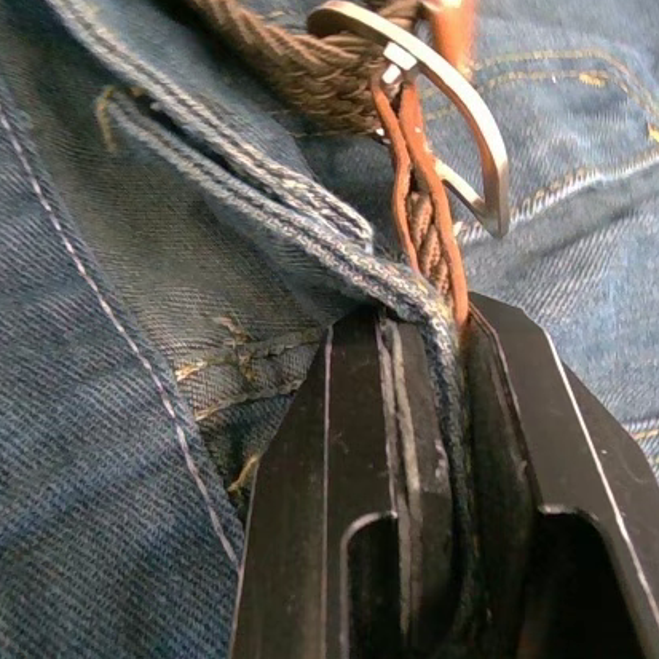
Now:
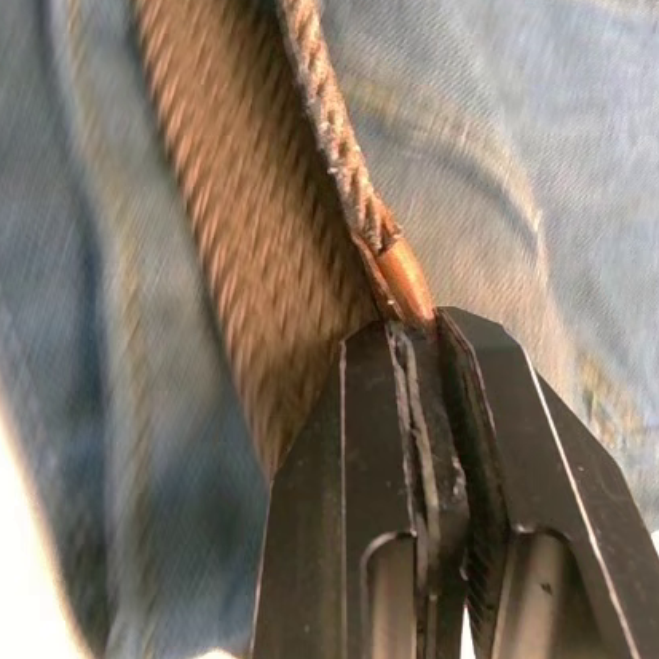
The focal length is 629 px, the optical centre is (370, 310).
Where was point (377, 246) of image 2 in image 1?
moved
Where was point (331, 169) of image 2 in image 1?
moved
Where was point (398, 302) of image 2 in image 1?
moved
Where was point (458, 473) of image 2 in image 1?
on the gripper
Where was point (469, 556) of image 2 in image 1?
on the gripper
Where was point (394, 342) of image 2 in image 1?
on the gripper
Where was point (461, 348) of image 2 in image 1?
on the gripper
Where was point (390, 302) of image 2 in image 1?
moved
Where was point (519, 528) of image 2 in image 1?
on the gripper
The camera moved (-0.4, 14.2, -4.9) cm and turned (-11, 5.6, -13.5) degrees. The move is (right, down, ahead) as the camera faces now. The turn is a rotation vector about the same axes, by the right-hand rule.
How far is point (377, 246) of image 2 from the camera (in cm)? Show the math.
In image 1: it moved, so can't triangulate
Depth by eye ≈ 9.2 cm
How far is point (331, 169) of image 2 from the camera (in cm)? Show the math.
In image 1: it moved, so can't triangulate
Depth by eye ≈ 9.8 cm
